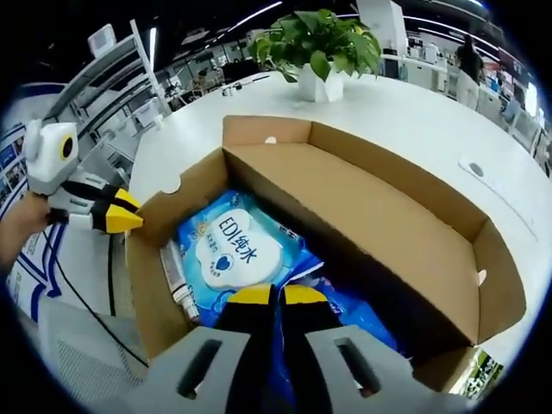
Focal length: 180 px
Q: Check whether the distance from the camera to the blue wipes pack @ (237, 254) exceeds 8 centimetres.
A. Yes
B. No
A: A
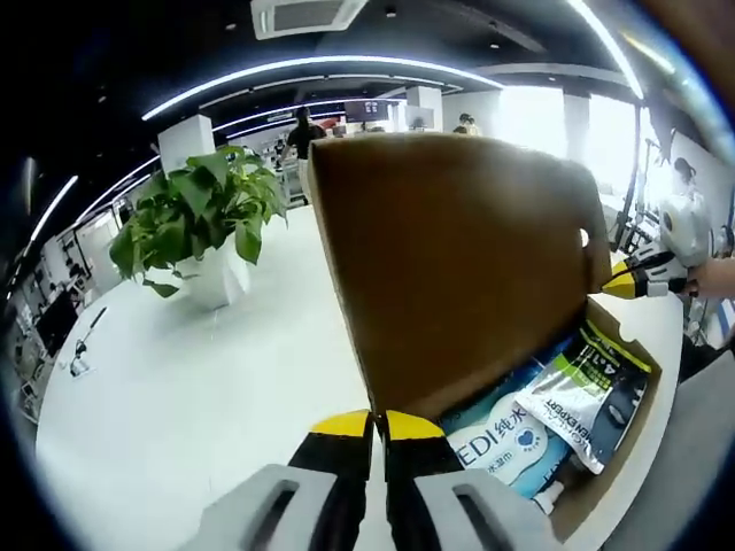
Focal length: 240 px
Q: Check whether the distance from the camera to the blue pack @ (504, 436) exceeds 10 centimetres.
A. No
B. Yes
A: B
